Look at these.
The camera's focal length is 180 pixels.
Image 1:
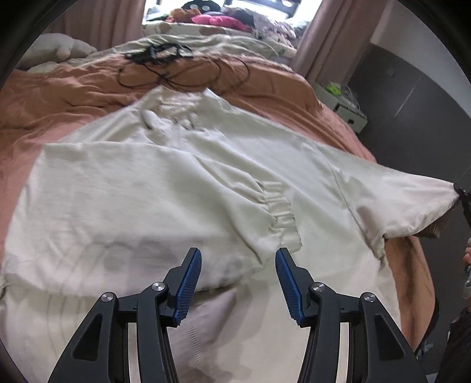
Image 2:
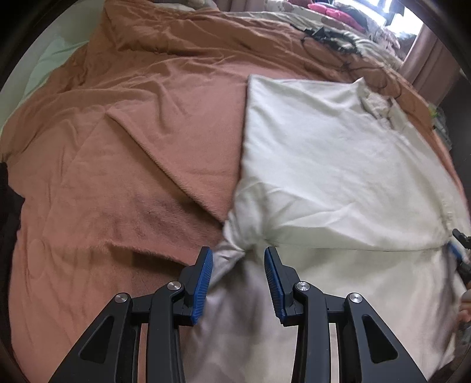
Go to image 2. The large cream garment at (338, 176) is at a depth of 190 mm.
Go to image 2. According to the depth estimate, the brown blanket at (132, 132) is 194 mm from the camera.
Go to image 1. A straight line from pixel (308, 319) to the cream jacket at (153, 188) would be 230 mm long.
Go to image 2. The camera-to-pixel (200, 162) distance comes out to 184 mm.
